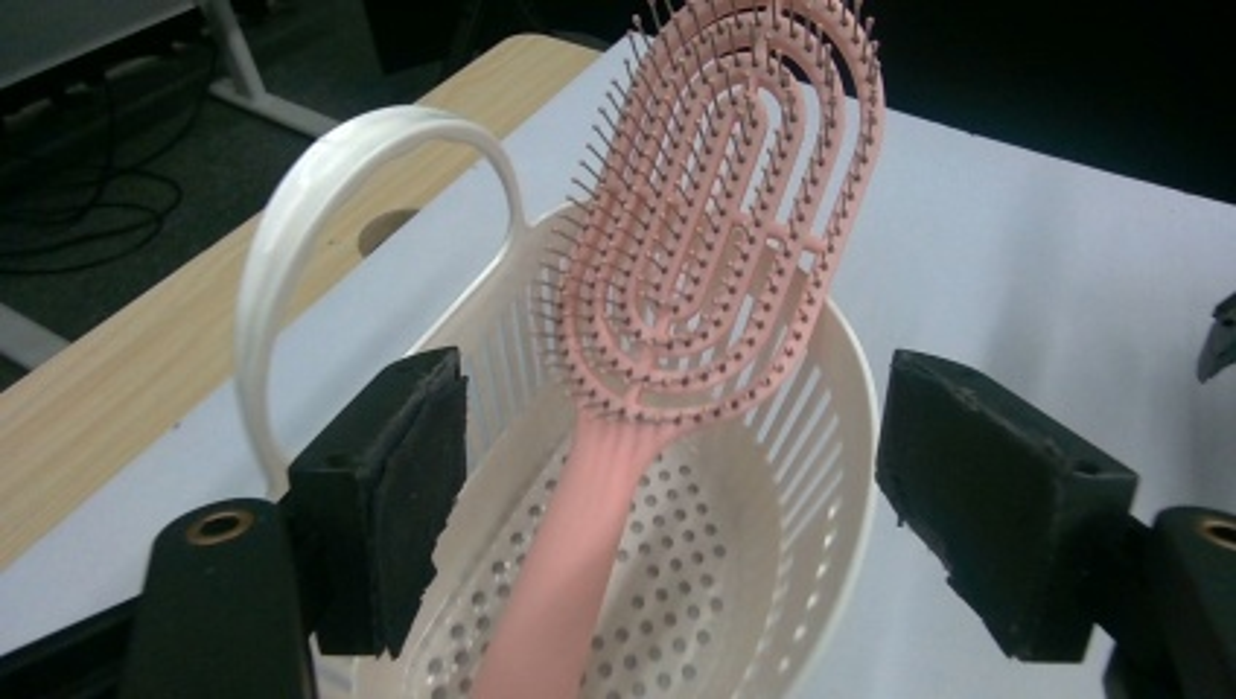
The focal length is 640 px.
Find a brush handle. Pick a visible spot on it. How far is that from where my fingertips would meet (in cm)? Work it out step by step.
Where the fingertips would meet: at (672, 391), depth ≈ 11.4 cm
Brush handle: at (537, 650), depth ≈ 14.7 cm
Forward = object depth - fingertip depth = 14.7 - 11.4 = 3.3 cm
Right of the fingertips ≈ -2.8 cm
Down from the fingertips ≈ 6.3 cm
Straight-line distance = √(forward² + right² + down²) = √(3.3² + (-2.8)² + 6.3²) = 7.6 cm
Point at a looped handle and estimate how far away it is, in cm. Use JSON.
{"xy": [383, 135], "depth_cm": 11.3}
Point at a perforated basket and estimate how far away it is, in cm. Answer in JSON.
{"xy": [736, 566], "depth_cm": 22.3}
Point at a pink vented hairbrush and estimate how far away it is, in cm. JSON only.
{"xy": [689, 275], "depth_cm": 16.4}
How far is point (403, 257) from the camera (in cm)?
31.9
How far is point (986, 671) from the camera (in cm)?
21.1
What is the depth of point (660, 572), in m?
0.22
